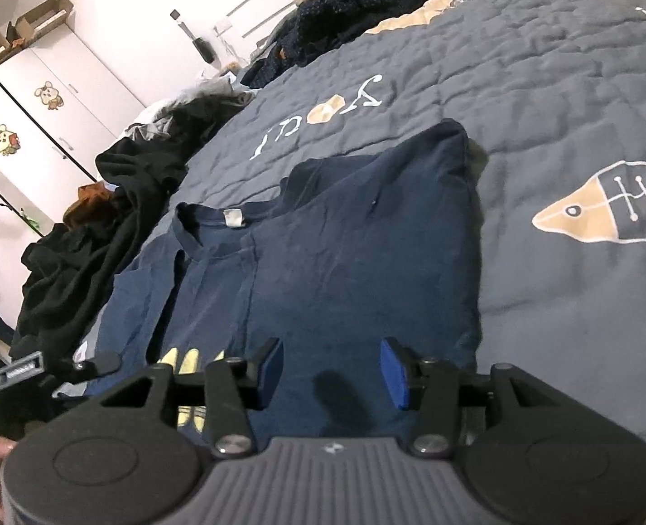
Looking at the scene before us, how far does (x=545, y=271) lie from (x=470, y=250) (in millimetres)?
41

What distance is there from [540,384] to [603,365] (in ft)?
0.189

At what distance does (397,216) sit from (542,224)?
0.086 metres

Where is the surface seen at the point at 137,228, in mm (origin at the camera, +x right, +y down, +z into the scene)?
(-319, -58, 517)

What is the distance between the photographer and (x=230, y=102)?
722 millimetres

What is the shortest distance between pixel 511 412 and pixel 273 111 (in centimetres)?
56.9

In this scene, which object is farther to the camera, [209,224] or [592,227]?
[209,224]

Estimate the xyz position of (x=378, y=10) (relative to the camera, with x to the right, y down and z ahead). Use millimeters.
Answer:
(121, -571, 599)

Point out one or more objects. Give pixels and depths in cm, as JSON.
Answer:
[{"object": "grey quilt", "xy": [563, 97], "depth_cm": 18.3}]

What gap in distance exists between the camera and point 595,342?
102 millimetres

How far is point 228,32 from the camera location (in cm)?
156.1

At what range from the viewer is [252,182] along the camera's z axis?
0.397 metres

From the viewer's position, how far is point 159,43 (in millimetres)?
1714

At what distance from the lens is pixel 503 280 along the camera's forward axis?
0.149 metres

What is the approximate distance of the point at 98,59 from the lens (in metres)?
1.811

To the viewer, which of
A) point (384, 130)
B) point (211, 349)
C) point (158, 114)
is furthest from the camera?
point (158, 114)

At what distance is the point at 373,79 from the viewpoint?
38.7 centimetres

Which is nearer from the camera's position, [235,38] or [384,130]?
[384,130]
